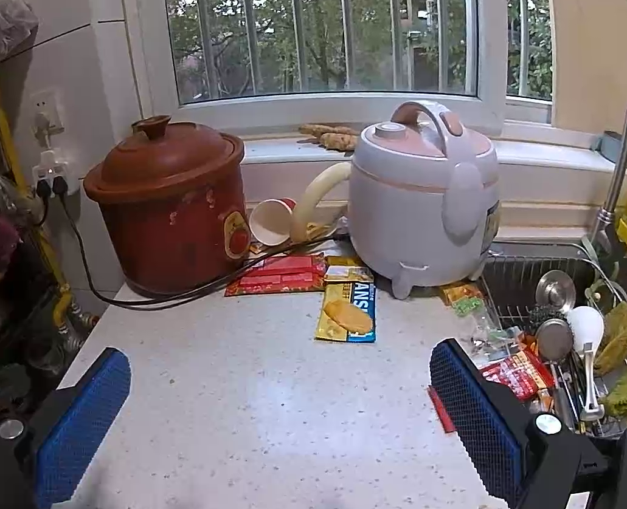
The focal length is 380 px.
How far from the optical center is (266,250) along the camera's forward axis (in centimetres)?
57.8

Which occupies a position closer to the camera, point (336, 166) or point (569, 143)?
point (336, 166)

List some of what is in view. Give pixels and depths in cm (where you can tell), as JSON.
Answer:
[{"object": "cord", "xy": [180, 298]}, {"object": "wrappers", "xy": [348, 314], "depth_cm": 45.6}]

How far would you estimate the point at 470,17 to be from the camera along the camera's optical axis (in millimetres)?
596

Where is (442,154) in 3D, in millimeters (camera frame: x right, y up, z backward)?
(145, 109, -389)

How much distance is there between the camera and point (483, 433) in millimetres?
80

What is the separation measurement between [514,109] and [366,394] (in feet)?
2.14

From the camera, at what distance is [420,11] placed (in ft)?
2.16

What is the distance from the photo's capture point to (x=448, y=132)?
38.2 centimetres

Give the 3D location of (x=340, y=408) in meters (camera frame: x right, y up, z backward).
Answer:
(0.030, -0.155, -0.354)

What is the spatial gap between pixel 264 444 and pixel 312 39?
0.77m

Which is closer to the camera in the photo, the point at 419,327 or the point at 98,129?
the point at 419,327

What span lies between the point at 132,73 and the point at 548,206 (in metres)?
0.84

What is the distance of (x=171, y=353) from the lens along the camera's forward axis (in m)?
0.42

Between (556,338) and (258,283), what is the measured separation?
0.45 m

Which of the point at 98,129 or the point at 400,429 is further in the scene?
the point at 98,129

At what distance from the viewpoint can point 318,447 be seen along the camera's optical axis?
318 mm

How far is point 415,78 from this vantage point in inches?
29.32
